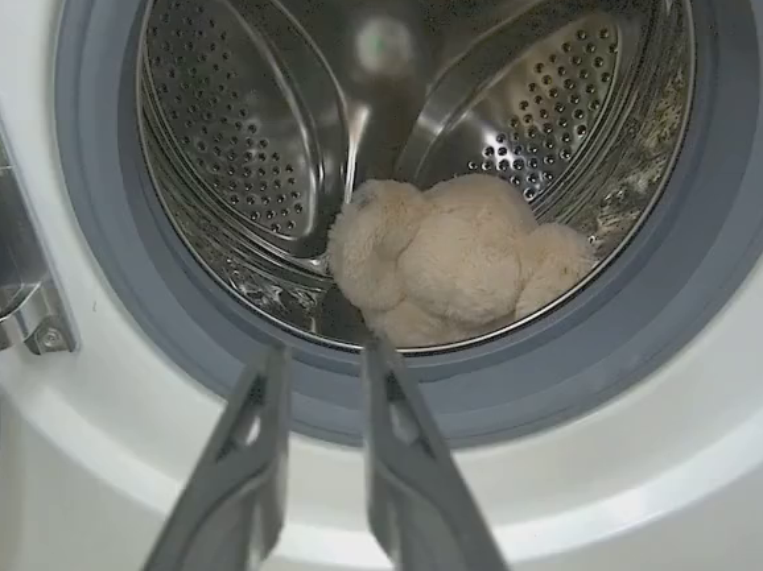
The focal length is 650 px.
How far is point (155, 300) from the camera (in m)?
0.34
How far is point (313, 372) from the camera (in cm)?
40.2
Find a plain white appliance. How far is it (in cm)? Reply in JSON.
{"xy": [710, 471], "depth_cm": 37.0}
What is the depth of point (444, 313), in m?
0.49
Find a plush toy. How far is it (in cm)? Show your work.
Location: (446, 260)
Edges: (331, 268), (590, 251)
Apparent size = √((590 - 331)² + (268 - 251)²) = 260 px
True size ≈ 18.4 cm
Distance = focal length × true size / apparent size = 650 × 18.4 / 260 = 46.0 cm
